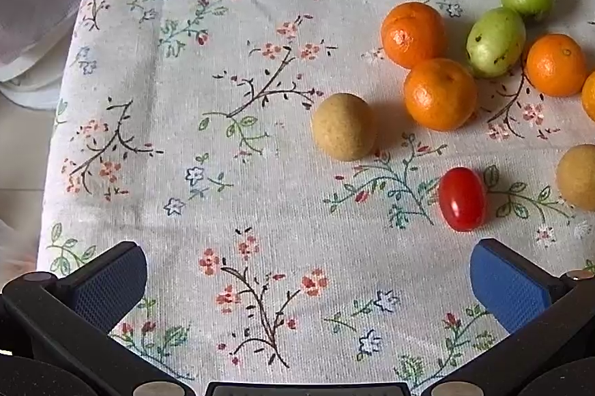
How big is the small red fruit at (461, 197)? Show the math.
Actual size ≈ 2.6 cm
Opposite edges: (461, 167), (461, 231)
Size in pixels = 231 - 167 = 64 px
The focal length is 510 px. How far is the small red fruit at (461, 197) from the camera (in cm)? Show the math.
Depth = focal length * actual size / size in pixels = 510 * 2.6 / 64 = 20.7 cm
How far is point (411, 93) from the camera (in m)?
0.21
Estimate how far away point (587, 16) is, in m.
0.24
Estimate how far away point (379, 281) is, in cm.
19.6
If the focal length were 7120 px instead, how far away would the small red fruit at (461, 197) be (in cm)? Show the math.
Depth = focal length * actual size / size in pixels = 7120 * 2.6 / 64 = 289.2 cm
